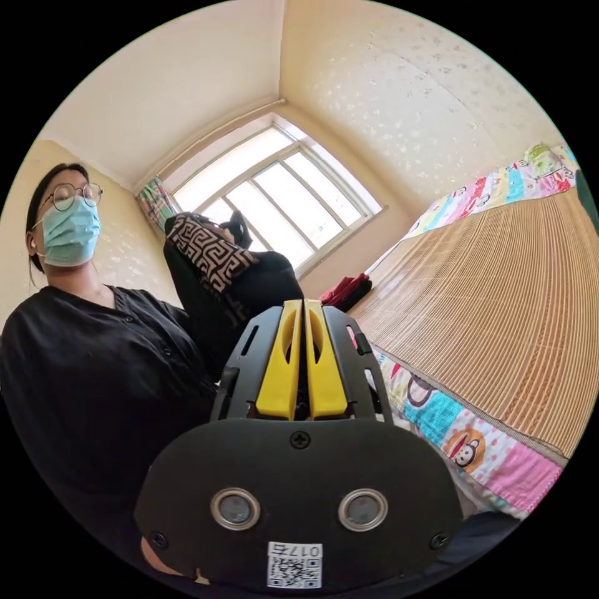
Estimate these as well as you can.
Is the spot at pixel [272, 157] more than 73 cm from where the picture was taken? Yes.
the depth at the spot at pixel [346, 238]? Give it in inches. ~65.9 in.
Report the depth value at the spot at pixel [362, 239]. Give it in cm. ~166.0 cm.
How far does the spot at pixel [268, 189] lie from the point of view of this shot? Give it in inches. ~70.3 in.
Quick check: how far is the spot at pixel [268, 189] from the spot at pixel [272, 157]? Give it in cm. ~54.0 cm.
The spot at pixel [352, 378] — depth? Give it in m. ~0.069 m.
